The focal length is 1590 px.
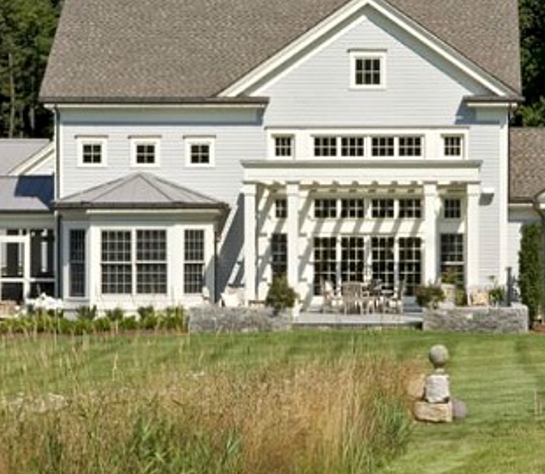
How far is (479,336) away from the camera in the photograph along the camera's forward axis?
100 feet

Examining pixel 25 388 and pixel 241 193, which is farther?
pixel 241 193

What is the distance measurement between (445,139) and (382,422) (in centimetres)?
2337

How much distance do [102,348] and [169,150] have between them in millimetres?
17767

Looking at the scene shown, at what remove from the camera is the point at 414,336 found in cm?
2963

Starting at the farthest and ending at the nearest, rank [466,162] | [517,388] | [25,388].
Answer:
[466,162] → [517,388] → [25,388]

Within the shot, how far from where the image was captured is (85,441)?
1148 centimetres

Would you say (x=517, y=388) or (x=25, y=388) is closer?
(x=25, y=388)

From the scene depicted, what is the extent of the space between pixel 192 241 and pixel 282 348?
10.9 m

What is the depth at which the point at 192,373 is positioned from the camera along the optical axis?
14859 mm

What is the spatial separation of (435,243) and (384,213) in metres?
2.16

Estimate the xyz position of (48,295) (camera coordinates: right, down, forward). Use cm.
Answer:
(-524, 138, 3752)

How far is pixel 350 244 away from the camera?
37.1 m

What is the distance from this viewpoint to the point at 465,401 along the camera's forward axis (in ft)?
60.5

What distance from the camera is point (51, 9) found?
204 ft

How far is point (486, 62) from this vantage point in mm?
38075

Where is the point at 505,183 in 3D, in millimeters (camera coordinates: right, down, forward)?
(5368, -1238, 36445)

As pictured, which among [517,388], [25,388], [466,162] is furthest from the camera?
[466,162]

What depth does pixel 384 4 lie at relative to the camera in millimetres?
36616

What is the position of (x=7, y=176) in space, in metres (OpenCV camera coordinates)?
(-6.73, -1.54, 40.87)

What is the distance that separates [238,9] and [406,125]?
6378mm

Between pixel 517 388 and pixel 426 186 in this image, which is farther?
pixel 426 186

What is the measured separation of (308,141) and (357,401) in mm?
23822
